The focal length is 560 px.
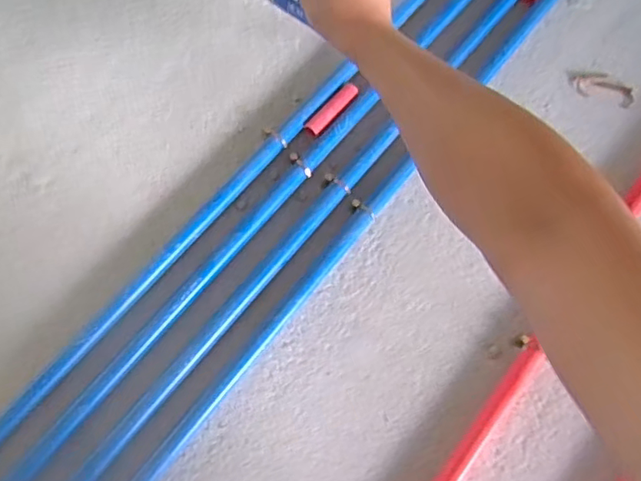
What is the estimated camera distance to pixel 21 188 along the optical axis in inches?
22.70

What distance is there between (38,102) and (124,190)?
153mm

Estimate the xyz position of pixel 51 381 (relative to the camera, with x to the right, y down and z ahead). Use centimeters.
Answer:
(-25.1, 13.1, 50.8)

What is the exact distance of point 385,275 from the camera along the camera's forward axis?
0.605 metres

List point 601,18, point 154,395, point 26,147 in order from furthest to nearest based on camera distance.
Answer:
point 601,18, point 26,147, point 154,395

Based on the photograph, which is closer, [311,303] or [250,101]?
[311,303]

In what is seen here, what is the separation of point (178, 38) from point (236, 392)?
16.42 inches

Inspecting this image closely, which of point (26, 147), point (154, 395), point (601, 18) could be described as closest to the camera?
point (154, 395)

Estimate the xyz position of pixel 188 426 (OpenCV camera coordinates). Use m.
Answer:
(-0.127, 0.177, 0.535)

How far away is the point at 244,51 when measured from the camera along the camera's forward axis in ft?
2.167

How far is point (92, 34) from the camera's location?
63.6 cm

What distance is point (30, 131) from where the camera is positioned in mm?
596

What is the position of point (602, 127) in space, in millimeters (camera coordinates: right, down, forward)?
(337, -138, 693)

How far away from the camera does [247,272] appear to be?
0.579 metres

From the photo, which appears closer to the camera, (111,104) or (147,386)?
(147,386)

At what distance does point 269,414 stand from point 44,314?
243 millimetres

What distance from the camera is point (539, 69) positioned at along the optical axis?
0.710m

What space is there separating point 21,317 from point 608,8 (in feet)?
2.619

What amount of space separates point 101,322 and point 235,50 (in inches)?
13.96

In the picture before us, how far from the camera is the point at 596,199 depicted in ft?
1.074

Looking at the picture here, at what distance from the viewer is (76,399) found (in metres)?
0.513

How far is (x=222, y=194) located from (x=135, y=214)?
0.095m

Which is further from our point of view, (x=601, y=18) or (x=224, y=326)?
(x=601, y=18)
